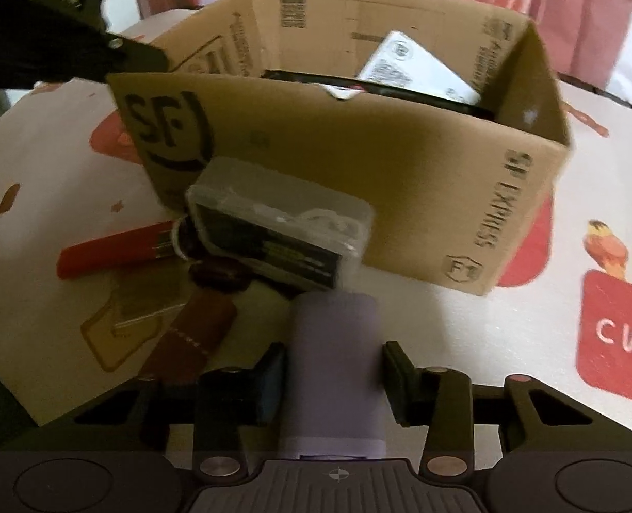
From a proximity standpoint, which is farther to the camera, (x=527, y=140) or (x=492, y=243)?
(x=492, y=243)

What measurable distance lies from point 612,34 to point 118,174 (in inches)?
21.34

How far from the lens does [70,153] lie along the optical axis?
291 millimetres

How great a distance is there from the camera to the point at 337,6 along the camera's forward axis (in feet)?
0.76

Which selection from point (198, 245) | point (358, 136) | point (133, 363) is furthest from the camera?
point (198, 245)

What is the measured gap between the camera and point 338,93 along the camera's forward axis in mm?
125

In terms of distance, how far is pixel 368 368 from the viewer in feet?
0.41

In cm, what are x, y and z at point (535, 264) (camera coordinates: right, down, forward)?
(12.7, 0.4, 19.9)

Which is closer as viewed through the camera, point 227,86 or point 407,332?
point 227,86

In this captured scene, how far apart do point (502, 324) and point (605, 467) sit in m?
0.14

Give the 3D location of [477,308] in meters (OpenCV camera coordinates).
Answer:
(0.083, 0.027, 0.184)

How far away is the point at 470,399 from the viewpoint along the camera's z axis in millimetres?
76

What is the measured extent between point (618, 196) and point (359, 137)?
0.784ft

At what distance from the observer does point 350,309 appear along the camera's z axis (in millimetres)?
143

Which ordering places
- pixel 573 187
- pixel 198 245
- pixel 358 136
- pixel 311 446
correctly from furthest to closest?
pixel 573 187
pixel 198 245
pixel 358 136
pixel 311 446

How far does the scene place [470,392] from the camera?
80mm

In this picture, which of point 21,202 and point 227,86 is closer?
point 227,86

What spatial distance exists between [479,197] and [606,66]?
416mm

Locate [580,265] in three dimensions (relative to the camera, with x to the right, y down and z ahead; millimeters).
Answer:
(161, 5, 195)

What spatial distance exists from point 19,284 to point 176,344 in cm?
15.2

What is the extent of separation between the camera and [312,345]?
0.13m

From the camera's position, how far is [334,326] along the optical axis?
136 mm

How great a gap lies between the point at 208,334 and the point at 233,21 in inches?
8.34
